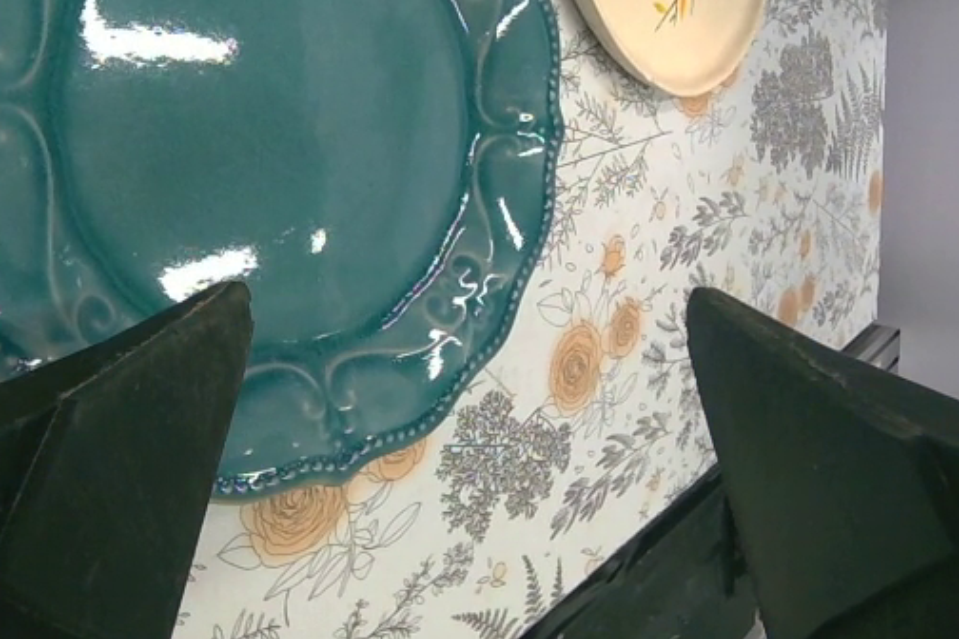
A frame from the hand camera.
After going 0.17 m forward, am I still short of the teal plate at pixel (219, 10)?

no

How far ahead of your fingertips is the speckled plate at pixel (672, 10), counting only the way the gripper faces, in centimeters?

roughly 22.4 cm

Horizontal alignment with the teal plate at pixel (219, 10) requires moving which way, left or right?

left

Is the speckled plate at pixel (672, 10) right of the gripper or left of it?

right

